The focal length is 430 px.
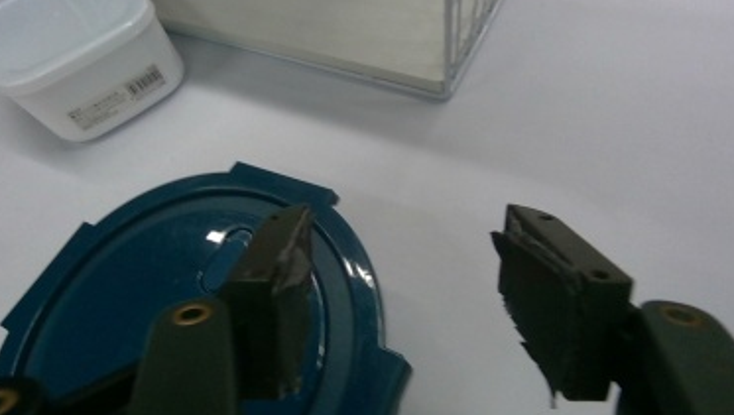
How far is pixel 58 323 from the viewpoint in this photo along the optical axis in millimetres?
167

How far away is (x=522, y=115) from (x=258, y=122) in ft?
0.59

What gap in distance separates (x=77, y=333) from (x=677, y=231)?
281 mm

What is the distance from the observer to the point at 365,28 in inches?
12.55

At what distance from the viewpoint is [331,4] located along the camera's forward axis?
0.34m

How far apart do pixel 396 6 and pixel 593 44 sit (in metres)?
0.14

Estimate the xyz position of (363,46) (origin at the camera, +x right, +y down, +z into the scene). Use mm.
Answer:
(-3, -116, 309)

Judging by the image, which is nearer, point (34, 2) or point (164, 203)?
point (164, 203)

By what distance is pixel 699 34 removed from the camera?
0.930 ft

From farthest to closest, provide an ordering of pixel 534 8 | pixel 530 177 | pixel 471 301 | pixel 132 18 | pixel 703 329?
pixel 534 8, pixel 132 18, pixel 530 177, pixel 471 301, pixel 703 329

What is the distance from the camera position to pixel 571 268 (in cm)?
7.4

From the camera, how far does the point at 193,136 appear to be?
0.31 m

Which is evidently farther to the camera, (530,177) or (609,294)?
(530,177)

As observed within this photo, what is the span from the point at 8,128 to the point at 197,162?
0.18m

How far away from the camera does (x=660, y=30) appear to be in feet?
0.95

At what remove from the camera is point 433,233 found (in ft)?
0.79

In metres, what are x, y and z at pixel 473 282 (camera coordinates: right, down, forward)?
(0.055, 0.039, 0.222)

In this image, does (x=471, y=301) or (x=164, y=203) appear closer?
(x=164, y=203)

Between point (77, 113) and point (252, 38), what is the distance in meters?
0.13

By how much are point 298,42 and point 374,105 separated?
0.269 ft

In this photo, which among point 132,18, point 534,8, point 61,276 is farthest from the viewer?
point 534,8

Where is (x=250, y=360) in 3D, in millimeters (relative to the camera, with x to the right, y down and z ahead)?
(-20, 27, 74)

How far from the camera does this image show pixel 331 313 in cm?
14.6
